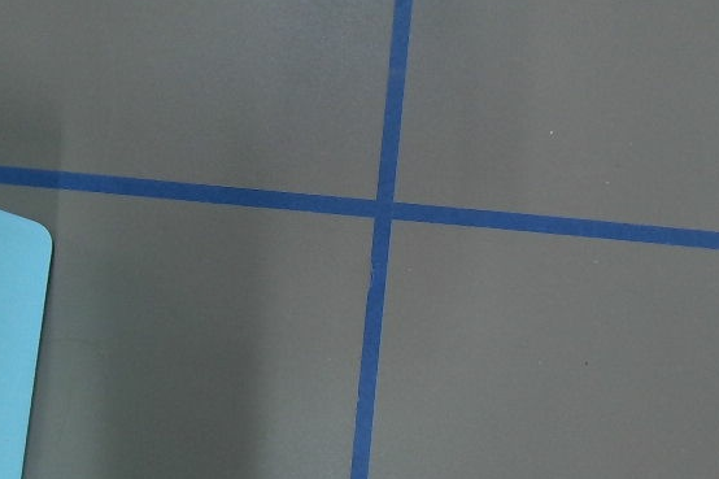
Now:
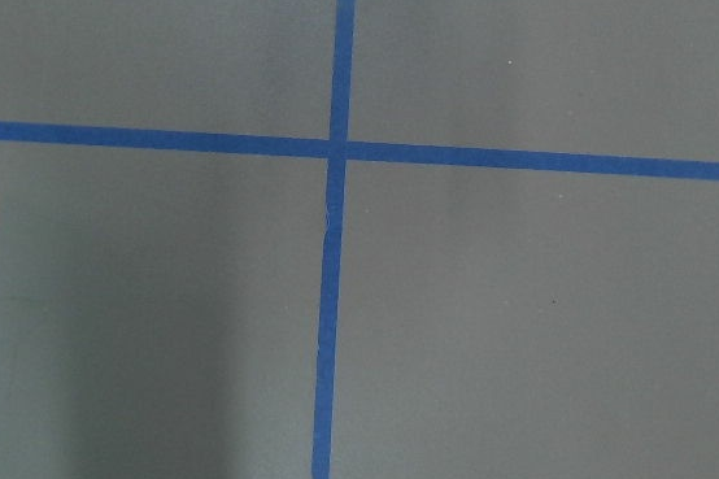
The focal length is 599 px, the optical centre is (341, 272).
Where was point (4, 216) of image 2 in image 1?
[66, 261]
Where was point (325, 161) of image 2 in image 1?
[371, 220]
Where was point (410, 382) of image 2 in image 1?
[445, 435]
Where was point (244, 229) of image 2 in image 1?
[292, 282]
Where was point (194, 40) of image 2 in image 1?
[252, 103]
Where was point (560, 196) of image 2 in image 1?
[595, 262]
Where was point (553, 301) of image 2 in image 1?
[585, 362]
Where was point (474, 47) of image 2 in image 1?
[517, 117]
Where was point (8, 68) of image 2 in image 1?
[77, 122]
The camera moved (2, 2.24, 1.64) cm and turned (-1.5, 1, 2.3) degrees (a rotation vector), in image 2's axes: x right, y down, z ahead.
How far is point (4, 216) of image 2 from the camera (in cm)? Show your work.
Match in image 1: (66, 261)
Lens distortion: small
Without the rotation = (66, 261) rotated by (1.5, -1, -2.3) degrees = (53, 257)
Shift in x = 53 - 4 = 49 px
Pixels from centre = 53 - 341 = -288 px
Depth = (focal length * move right - pixels from centre * move ahead) / shift = (599 * 2 - (-288) * 1.64) / 49 = (1198 - (-472.32)) / 49 = 1670.32 / 49 = 34.1 cm
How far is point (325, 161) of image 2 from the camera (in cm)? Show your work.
Match in image 1: (371, 220)
Lens distortion: small
Without the rotation = (371, 220) rotated by (1.5, -1, -2.3) degrees = (358, 203)
Shift in y = 203 - 161 = 42 px
Pixels from centre = 203 - 272 = -69 px
Depth = (focal length * move down - pixels from centre * move ahead) / shift = (599 * 2.24 - (-69) * 1.64) / 42 = (1341.76 - (-113.16)) / 42 = 1454.92 / 42 = 34.6 cm
